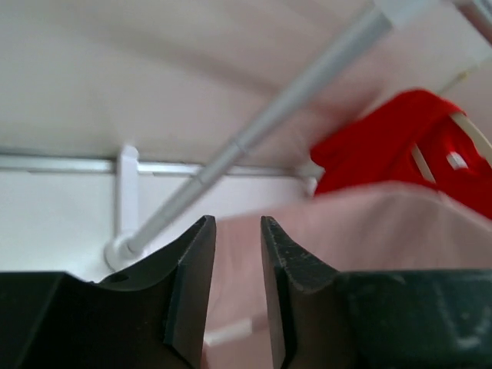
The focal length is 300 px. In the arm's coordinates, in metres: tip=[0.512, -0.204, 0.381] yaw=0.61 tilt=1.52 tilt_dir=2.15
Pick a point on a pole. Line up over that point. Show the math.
Pole: at (269, 124)
Where the gripper would land: (90, 334)
Gap right in the image ≈ 0.033 m
Gap up in the image ≈ 0.098 m
Image right, in the arm's axes = (cos(yaw), sin(yaw)) = (cos(0.61), sin(0.61)) = (0.820, 0.573)
Image up, in the arm's axes = (-sin(yaw), cos(yaw)) = (-0.573, 0.820)
Move = gap right × image right + gap up × image up = 0.033 × (0.820, 0.573) + 0.098 × (-0.573, 0.820) = (-0.029, 0.099) m
New position = tip + move = (0.512, -0.204) + (-0.029, 0.099) = (0.483, -0.105) m
Distance to move = √((-0.029)² + 0.099²) = 0.103 m
Lined up before moving (within 0.02 m)? 0.103 ≥ 0.02, so no
